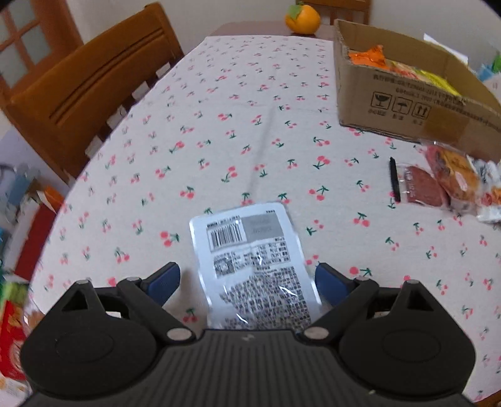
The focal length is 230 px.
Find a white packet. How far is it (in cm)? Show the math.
Location: (256, 281)
Edges: (201, 281), (304, 262)
Apparent size = √((304 - 201)² + (281 - 262)²) = 105 px
Physical size ≈ 7.4 cm
Distance = focal length · physical size / apparent size = 230 · 7.4 / 105 = 16.2 cm
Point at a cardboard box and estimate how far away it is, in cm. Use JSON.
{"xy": [379, 100], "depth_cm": 18.8}
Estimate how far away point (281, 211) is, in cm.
18.2
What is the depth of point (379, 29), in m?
0.276
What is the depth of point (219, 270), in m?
0.160
